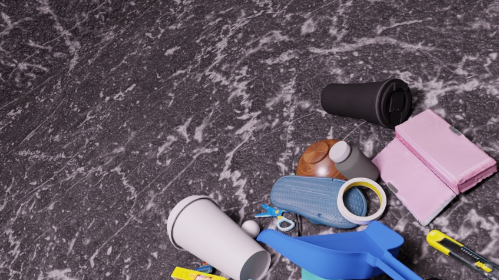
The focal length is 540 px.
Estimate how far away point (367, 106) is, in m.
1.16
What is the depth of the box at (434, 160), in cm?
104.6
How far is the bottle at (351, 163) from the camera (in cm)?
108.3
